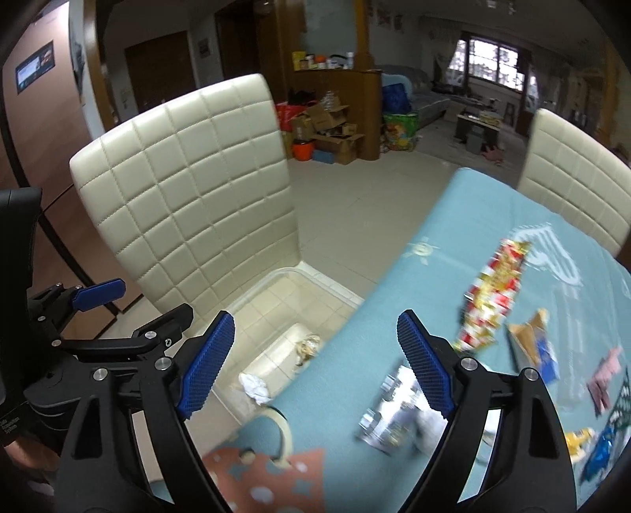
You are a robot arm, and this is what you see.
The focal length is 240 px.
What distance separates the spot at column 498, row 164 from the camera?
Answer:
212 cm
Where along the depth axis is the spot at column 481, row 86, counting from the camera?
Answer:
341 cm
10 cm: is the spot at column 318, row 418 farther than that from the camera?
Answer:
yes
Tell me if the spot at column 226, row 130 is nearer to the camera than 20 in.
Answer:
yes
